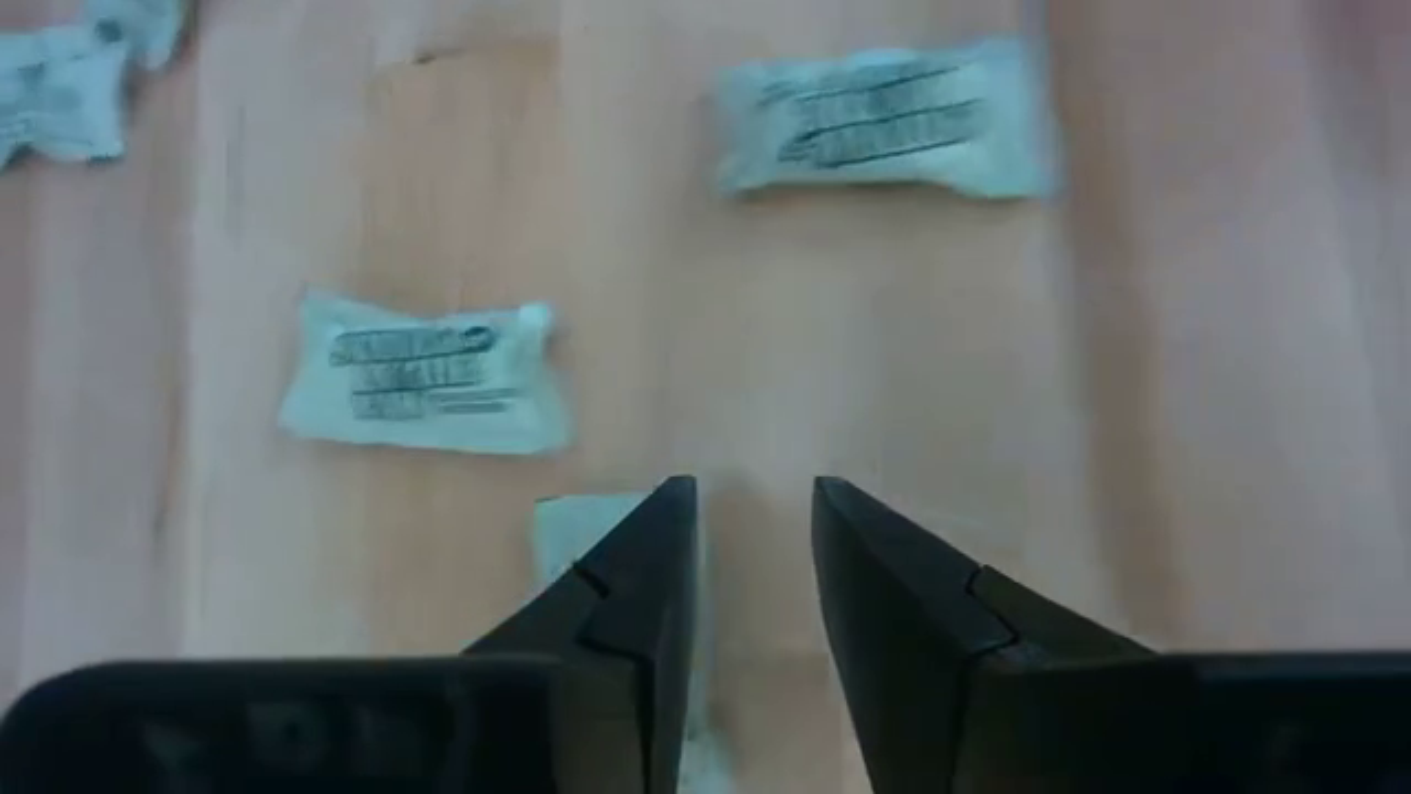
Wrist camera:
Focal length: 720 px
If this photo were flipped left to right, would the pale green sachet seen at (437, 384) appear to the left or right of the Truvia sachet seen at (889, 113)? -> Right.
Which of the Truvia sachet seen at (889, 113) or the pale green sachet seen at (437, 384) leaves more empty space between itself and the bottom of the image? -> The Truvia sachet.
If paint floods the photo upward from the bottom, does the pale green sachet seen at (437, 384) stay clear of it longer than the Truvia sachet seen at (889, 113)? -> No.
If you sort the pale green sachet seen at (437, 384) and the Truvia sachet seen at (889, 113) by negative x ascending, which is at index 0, the pale green sachet seen at (437, 384) or the Truvia sachet seen at (889, 113)? -> The Truvia sachet.
